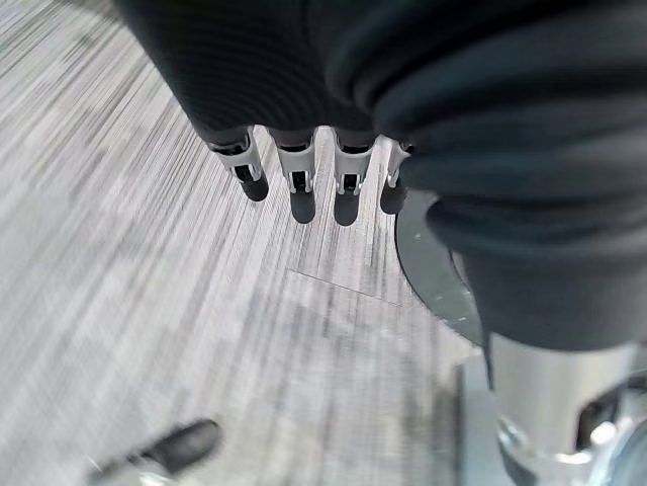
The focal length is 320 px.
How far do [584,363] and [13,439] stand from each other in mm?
641

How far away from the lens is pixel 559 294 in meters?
0.06

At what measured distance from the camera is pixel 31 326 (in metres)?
0.48

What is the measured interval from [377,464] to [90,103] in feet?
2.94

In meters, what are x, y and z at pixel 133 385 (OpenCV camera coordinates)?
(-0.305, 0.193, 0.494)

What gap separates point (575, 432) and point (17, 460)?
63.1 centimetres

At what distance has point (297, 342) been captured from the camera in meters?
0.61

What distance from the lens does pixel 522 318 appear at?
0.07 m

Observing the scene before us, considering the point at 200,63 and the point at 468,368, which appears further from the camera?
the point at 468,368

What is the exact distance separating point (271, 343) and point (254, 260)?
16.7 centimetres

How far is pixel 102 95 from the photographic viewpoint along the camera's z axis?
25.68 inches

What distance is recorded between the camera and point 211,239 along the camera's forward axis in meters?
0.62

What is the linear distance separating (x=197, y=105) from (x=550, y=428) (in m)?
0.12

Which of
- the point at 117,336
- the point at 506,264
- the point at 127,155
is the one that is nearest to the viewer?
the point at 506,264

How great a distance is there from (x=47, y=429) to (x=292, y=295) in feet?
1.35

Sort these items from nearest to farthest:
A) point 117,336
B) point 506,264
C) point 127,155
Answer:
1. point 506,264
2. point 117,336
3. point 127,155

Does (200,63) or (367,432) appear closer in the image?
(200,63)

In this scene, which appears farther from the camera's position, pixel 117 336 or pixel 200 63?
pixel 117 336

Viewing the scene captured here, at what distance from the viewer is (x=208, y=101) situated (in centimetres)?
7.8

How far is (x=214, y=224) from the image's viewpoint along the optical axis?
2.073 ft

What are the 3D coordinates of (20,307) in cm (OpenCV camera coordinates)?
(-47.1, 7.0, 48.0)

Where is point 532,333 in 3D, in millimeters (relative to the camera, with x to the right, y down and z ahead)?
(44, 16, 69)

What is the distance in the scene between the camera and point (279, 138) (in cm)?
11.6
